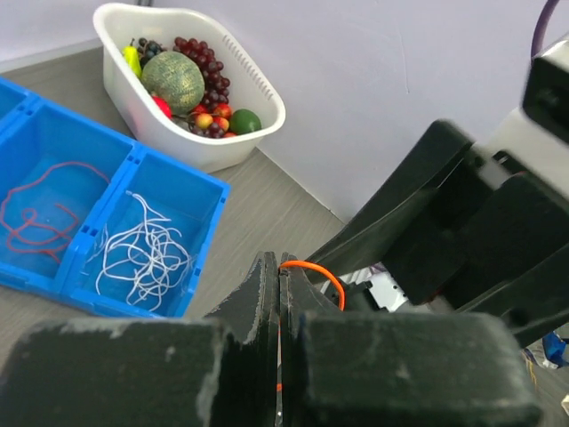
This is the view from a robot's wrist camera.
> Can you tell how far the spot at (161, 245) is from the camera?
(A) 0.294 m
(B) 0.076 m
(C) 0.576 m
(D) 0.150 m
C
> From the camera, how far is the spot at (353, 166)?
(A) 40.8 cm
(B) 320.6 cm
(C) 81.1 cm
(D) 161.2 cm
C
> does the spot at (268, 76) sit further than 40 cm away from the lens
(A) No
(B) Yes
B
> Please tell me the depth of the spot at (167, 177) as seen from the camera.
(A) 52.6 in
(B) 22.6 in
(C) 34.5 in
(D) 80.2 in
B
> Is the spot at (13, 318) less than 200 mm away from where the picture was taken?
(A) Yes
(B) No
B
